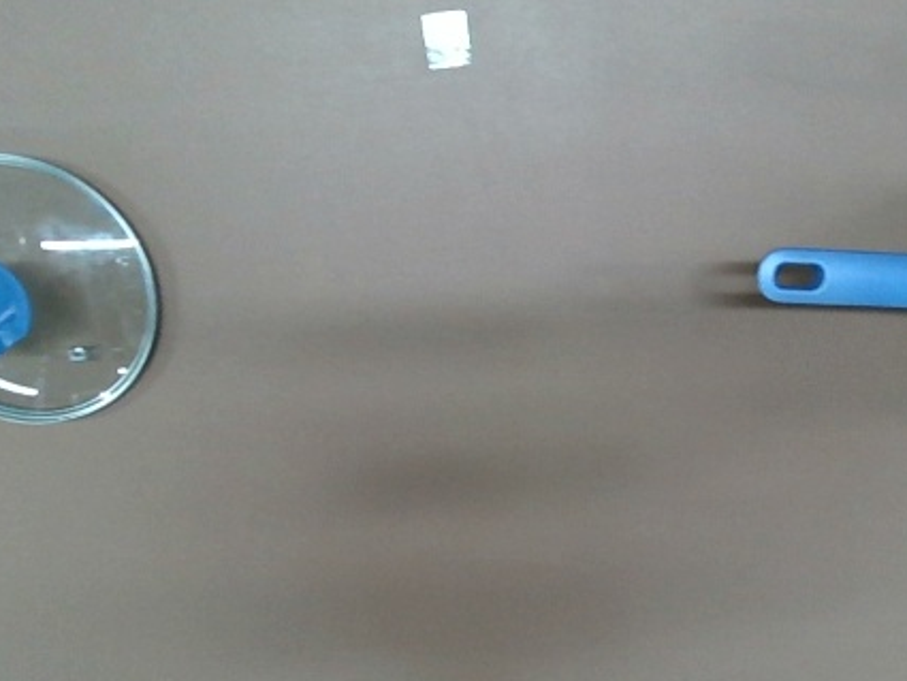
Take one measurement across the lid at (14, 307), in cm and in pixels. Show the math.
True size ≈ 17.1 cm
Edges: (14, 156), (14, 419)
Size in the image = 419 - 156 = 263 px
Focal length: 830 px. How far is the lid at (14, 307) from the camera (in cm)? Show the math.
Distance = focal length × true size / size in the image = 830 × 17.1 / 263 = 54.0 cm
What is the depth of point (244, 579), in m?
0.602
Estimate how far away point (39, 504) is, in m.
0.578
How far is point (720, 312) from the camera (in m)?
0.555
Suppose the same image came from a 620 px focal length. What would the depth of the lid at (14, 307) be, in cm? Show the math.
Distance = focal length × true size / size in the image = 620 × 17.1 / 263 = 40.3 cm
